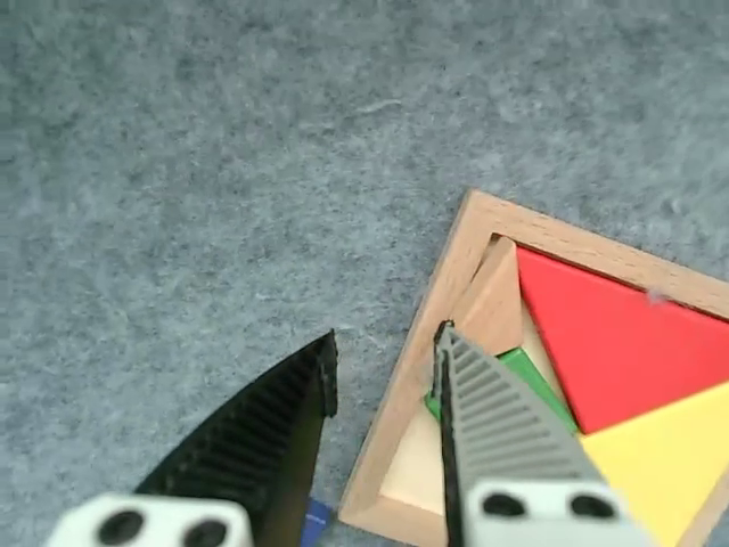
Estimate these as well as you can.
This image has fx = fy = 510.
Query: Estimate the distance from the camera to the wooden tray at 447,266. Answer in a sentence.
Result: That's 6.0 inches.
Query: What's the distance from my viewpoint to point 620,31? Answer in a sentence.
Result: It's roughly 5.7 inches from the lens.
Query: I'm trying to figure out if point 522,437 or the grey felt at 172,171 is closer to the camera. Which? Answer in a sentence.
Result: That would be point 522,437.
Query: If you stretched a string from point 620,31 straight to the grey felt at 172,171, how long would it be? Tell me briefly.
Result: Estimated: 5.3 inches.
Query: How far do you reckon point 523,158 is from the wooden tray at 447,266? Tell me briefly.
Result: Roughly 1.5 inches.
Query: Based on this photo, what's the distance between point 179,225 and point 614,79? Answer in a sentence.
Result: It's about 5.3 inches.
